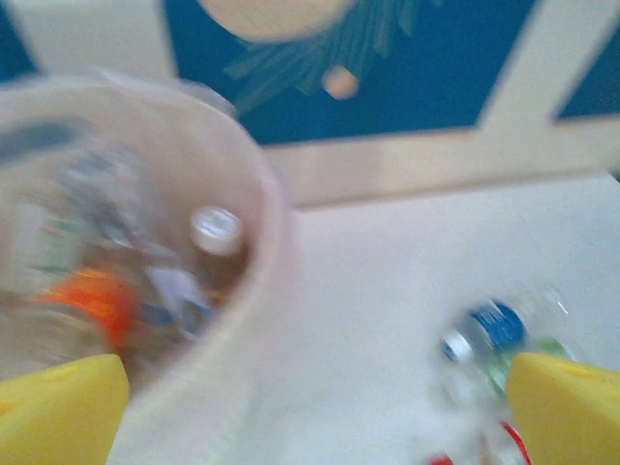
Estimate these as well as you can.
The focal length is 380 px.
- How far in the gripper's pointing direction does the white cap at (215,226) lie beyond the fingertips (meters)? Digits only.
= 0.181
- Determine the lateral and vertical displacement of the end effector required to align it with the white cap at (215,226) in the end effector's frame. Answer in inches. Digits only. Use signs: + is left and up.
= [2.8, -1.7]
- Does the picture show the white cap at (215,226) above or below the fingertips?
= above
